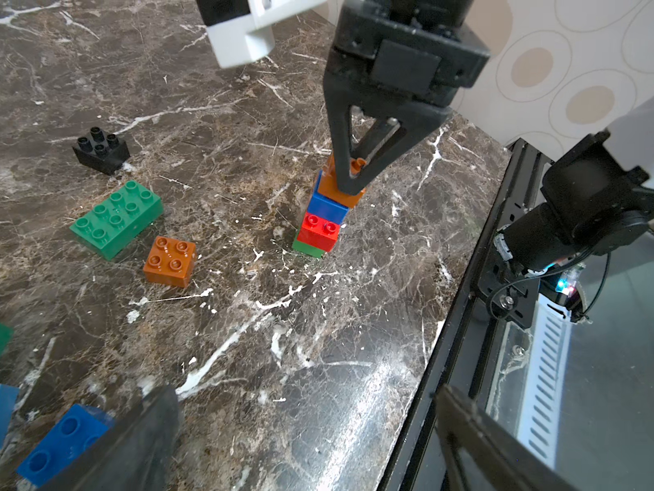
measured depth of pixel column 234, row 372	21.1 centimeters.
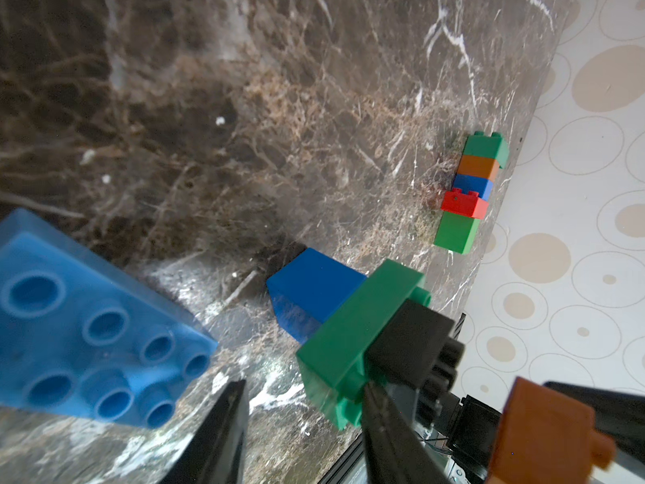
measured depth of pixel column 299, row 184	13.0 centimeters.
